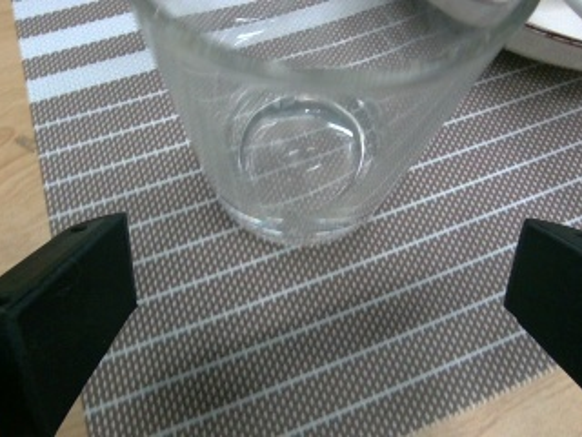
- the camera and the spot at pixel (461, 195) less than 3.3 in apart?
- No
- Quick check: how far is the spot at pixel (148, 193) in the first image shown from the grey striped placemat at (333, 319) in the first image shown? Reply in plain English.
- Roughly 3.0 in in a straight line.
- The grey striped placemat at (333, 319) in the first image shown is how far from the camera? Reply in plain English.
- Depth: 4.9 in.
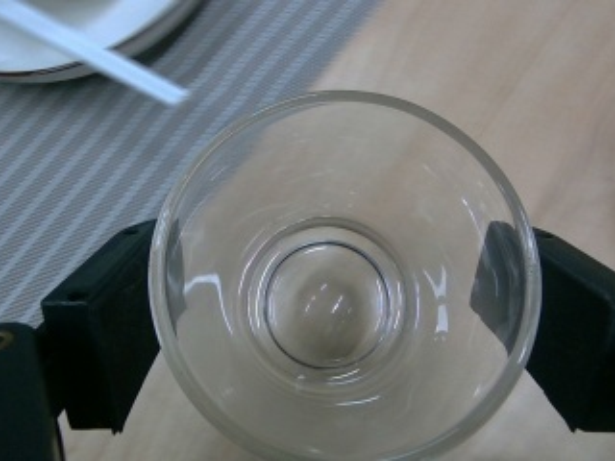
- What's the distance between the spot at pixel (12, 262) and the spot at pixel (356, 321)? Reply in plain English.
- Straight line: 6.8 in.
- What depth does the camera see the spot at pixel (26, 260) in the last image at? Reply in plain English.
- About 7.8 in.
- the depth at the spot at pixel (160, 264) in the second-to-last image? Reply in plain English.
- I'd say 5.0 in.
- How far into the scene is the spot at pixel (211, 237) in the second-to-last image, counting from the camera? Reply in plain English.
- About 5.2 in.
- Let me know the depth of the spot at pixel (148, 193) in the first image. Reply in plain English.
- Close to 5.4 in.
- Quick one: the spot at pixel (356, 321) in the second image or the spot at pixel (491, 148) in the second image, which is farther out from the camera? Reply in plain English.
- That's the spot at pixel (491, 148) in the second image.
